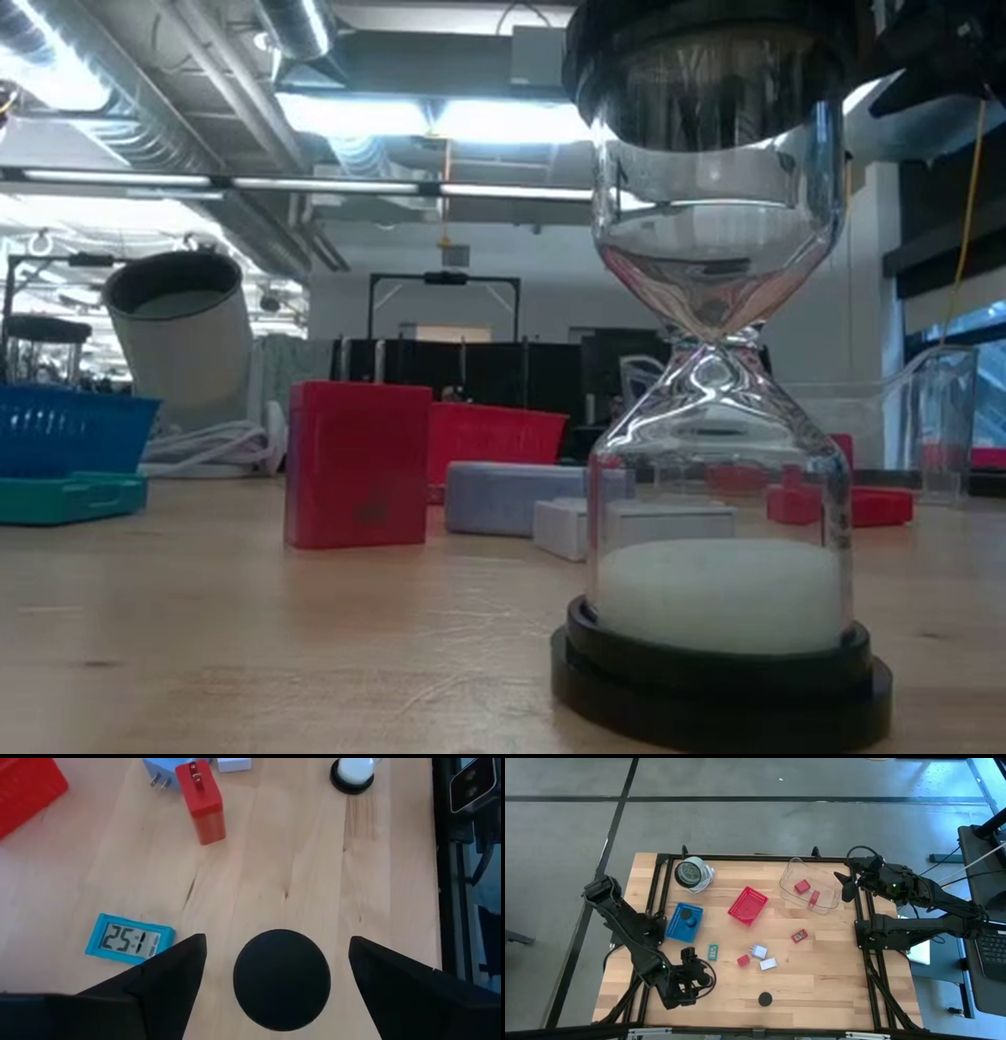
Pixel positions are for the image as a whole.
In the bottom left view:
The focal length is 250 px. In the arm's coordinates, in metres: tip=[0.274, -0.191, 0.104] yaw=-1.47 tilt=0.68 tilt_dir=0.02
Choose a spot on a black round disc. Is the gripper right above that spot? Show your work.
Black round disc: pixel (283, 980)
Spot straight below the gripper: (273, 948)
Gap right in the image ≈ 0.005 m
Gap up in the image ≈ -0.014 m
Image right, in the arm's axes = (cos(yaw), sin(yaw)) = (cos(-1.47), sin(-1.47)) = (0.101, -0.995)
Image up, in the arm's axes = (-sin(yaw), cos(yaw)) = (0.995, 0.101)
Move = gap right × image right + gap up × image up = 0.005 × (0.101, -0.995) + (-0.014) × (0.995, 0.101) = (-0.013, -0.006) m
Target = tip + move = (0.274, -0.191) + (-0.013, -0.006) = (0.261, -0.197) m
Distance to move = √((-0.013)² + (-0.006)²) = 0.014 m
Lined up (within 0.02 m)? 0.014 < 0.02, so yes
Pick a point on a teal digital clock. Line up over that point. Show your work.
Teal digital clock: pixel (128, 938)
Spot straight below the gripper: (273, 948)
Gap right in the image ≈ -0.106 m
Gap up in the image ≈ 0.022 m
Image right, in the arm's axes = (cos(yaw), sin(yaw)) = (cos(-1.47), sin(-1.47)) = (0.101, -0.995)
Image up, in the arm's axes = (-sin(yaw), cos(yaw)) = (0.995, 0.101)
Move = gap right × image right + gap up × image up = -0.106 × (0.101, -0.995) + 0.022 × (0.995, 0.101) = (0.011, 0.108) m
Target = tip + move = (0.274, -0.191) + (0.011, 0.108) = (0.285, -0.083) m
Distance to move = √(0.011² + 0.108²) = 0.109 m
Lined up before the move (within 0.02 m)? 0.109 ≥ 0.02, so no
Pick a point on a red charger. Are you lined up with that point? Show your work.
Red charger: pixel (202, 801)
Spot straight below the gripper: (273, 948)
Gap right in the image ≈ -0.045 m
Gap up in the image ≈ 0.120 m
Image right, in the arm's axes = (cos(yaw), sin(yaw)) = (cos(-1.47), sin(-1.47)) = (0.101, -0.995)
Image up, in the arm's axes = (-sin(yaw), cos(yaw)) = (0.995, 0.101)
Move = gap right × image right + gap up × image up = -0.045 × (0.101, -0.995) + 0.120 × (0.995, 0.101) = (0.115, 0.057) m
Target = tip + move = (0.274, -0.191) + (0.115, 0.057) = (0.389, -0.134) m
Distance to move = √(0.115² + 0.057²) = 0.128 m
Lined up (within 0.02 m)? 0.128 ≥ 0.02, so no
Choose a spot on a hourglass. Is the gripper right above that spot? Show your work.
Hourglass: pixel (353, 772)
Spot straight below the gripper: (273, 948)
Gap right in the image ≈ 0.099 m
Gap up in the image ≈ 0.190 m
Image right, in the arm's axes = (cos(yaw), sin(yaw)) = (cos(-1.47), sin(-1.47)) = (0.101, -0.995)
Image up, in the arm's axes = (-sin(yaw), cos(yaw)) = (0.995, 0.101)
Move = gap right × image right + gap up × image up = 0.099 × (0.101, -0.995) + 0.190 × (0.995, 0.101) = (0.199, -0.079) m
Target = tip + move = (0.274, -0.191) + (0.199, -0.079) = (0.473, -0.270) m
Distance to move = √(0.199² + (-0.079)²) = 0.214 m
Lined up (within 0.02 m)? 0.214 ≥ 0.02, so no
